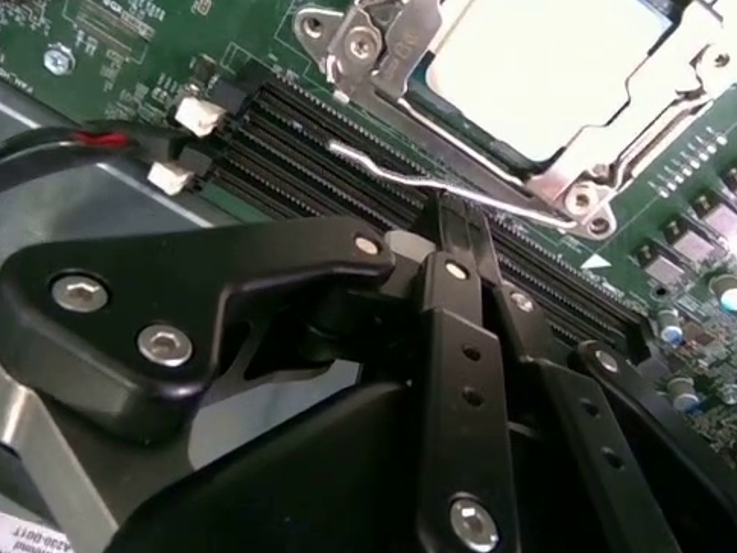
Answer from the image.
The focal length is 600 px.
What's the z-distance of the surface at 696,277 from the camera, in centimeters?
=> 17.2 centimeters
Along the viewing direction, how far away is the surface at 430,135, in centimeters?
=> 15.7 centimeters
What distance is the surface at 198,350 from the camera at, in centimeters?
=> 7.5 centimeters
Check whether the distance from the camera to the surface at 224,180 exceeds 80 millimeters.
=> yes
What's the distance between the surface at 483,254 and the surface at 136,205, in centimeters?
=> 9.8 centimeters
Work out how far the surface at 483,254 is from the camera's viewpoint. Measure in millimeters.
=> 134 millimeters
